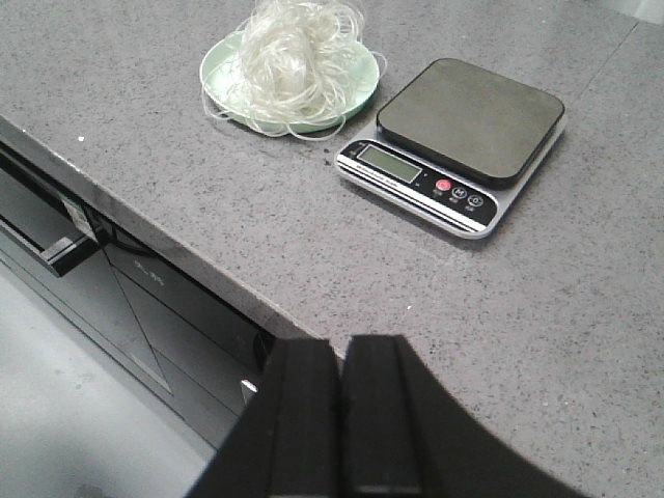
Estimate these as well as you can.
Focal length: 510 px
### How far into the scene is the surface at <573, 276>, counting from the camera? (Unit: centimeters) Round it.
40

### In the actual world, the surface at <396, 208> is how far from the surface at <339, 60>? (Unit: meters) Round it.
0.17

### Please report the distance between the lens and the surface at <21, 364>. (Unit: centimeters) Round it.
128

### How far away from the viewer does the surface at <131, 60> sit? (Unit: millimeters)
567

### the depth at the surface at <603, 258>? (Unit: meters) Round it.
0.41

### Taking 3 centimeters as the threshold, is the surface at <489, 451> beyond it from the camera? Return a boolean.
True

